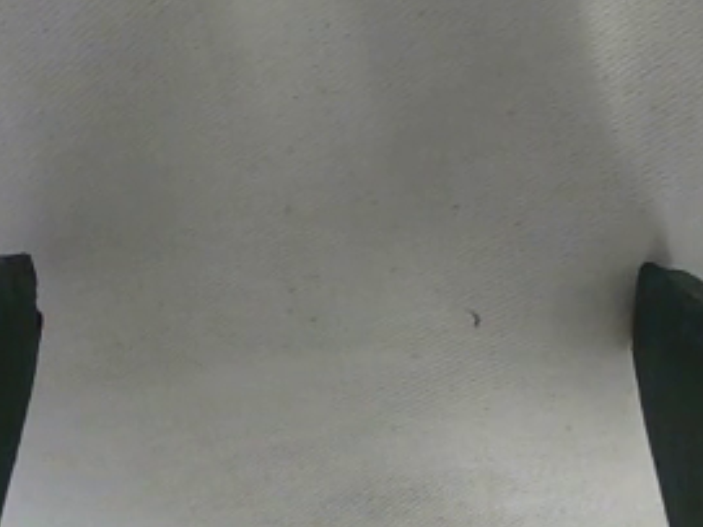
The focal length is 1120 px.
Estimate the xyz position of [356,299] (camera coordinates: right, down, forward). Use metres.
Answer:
(0.001, 0.005, 0.158)

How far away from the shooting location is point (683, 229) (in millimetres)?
145

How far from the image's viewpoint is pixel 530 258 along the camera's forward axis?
151 millimetres

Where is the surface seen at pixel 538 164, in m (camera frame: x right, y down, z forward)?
(0.024, -0.013, 0.143)

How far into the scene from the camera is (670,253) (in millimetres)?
147

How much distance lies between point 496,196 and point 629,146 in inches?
0.71

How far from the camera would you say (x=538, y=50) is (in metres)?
0.13

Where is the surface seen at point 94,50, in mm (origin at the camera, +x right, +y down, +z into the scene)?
(-33, -28, 143)

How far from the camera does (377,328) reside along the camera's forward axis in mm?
160

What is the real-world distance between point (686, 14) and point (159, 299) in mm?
83

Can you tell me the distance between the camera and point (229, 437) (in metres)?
0.18

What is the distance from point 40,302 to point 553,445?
7.8cm

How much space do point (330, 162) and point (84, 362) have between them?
53mm

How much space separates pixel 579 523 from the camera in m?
0.17

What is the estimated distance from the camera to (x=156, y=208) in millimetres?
155

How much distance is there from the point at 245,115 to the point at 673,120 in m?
0.05

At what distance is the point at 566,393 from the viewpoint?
162 mm

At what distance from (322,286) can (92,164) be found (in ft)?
0.12
